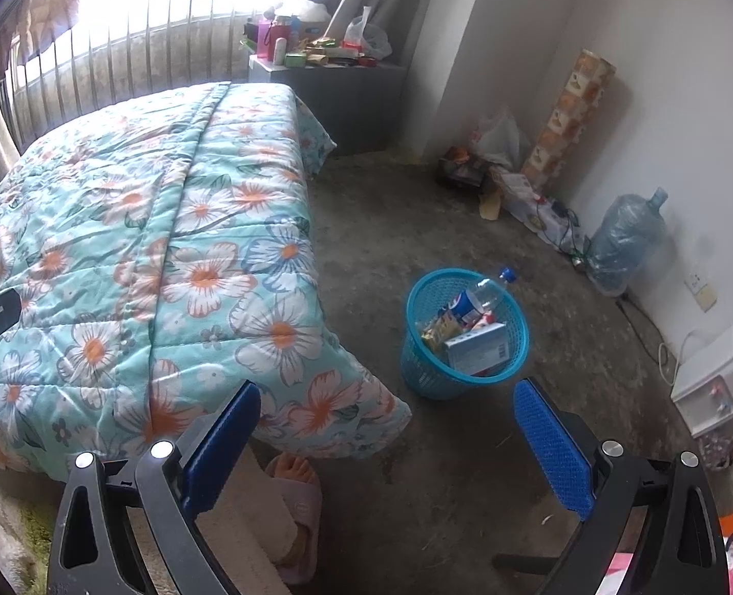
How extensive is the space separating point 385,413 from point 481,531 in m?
0.482

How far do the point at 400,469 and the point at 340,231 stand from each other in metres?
0.681

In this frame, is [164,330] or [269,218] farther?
[269,218]

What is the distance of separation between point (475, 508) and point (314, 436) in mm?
527

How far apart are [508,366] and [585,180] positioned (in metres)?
1.145

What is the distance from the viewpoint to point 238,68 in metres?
1.658

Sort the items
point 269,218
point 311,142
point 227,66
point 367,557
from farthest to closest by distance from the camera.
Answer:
1. point 227,66
2. point 311,142
3. point 367,557
4. point 269,218

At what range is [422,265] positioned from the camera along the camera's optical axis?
91.5 centimetres

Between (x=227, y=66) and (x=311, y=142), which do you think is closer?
(x=311, y=142)

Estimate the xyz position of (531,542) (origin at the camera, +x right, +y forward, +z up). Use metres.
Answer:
(0.363, 0.481, -0.566)

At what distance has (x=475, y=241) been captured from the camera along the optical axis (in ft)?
3.363

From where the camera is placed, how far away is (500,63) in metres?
0.960

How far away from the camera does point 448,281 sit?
0.638 metres

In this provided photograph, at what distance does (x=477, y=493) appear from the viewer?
0.555 m

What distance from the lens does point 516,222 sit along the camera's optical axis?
115.1cm

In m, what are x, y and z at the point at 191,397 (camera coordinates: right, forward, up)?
(-0.103, 0.158, -0.058)

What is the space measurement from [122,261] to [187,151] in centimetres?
16.5

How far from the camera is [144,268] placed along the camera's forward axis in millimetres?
192

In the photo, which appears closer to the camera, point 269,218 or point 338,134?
point 269,218

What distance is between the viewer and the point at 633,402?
2.387 feet

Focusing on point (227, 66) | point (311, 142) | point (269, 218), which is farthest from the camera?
point (227, 66)

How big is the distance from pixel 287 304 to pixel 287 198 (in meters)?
0.115

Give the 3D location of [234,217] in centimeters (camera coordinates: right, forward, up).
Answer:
(-11.2, 24.2, 6.7)
